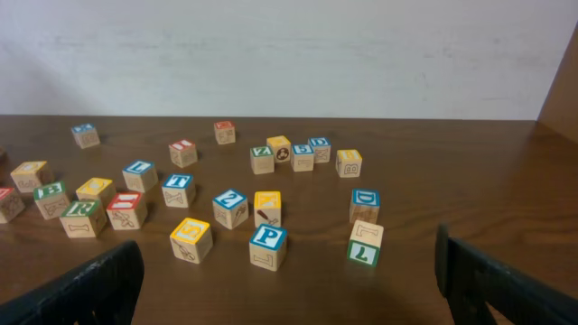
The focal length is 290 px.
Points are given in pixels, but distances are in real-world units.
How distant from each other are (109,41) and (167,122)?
0.178 m

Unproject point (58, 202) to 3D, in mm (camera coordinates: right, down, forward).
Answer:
(-272, 49, 346)

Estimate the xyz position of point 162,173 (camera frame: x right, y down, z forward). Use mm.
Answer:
(-185, 19, 436)

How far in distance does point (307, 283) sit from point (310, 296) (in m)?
0.013

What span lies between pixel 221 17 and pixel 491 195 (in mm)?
525

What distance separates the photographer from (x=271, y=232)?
0.976ft

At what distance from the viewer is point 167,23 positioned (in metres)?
0.531

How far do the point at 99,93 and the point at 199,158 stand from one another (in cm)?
29.7

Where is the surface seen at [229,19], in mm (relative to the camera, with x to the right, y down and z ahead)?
(-102, -258, 530)

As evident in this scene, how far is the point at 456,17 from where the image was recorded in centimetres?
53.8

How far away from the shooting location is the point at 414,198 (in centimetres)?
40.2

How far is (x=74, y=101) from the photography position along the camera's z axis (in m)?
0.600

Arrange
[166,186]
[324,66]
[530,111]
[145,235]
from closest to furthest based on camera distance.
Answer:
[145,235] → [166,186] → [324,66] → [530,111]

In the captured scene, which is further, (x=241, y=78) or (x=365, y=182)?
(x=241, y=78)

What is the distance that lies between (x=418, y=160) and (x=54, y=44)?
69.3cm

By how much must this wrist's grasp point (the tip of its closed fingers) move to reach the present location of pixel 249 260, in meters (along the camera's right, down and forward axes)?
(-0.038, 0.069, 0.211)

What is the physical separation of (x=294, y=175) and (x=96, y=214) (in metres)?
0.256

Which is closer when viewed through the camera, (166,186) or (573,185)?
(166,186)

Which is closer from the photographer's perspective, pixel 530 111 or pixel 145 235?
pixel 145 235

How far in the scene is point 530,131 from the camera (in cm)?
59.6

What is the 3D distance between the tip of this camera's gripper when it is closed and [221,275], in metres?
0.219

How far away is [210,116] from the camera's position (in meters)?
0.624

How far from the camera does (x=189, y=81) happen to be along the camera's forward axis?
23.01 inches

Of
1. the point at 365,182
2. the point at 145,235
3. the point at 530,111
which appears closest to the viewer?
the point at 145,235

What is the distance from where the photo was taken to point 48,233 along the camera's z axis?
33.0 cm

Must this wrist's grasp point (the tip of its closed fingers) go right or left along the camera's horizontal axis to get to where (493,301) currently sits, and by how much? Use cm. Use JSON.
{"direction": "right", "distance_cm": 5.1}

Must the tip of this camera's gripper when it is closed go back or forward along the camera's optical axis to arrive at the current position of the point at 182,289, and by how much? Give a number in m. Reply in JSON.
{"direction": "forward", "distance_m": 0.180}
